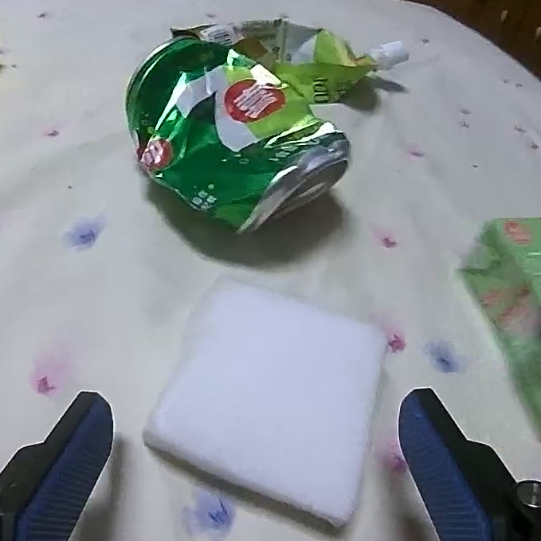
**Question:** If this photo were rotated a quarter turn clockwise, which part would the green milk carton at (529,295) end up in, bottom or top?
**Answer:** bottom

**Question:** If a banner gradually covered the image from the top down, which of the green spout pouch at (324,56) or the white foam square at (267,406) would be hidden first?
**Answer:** the green spout pouch

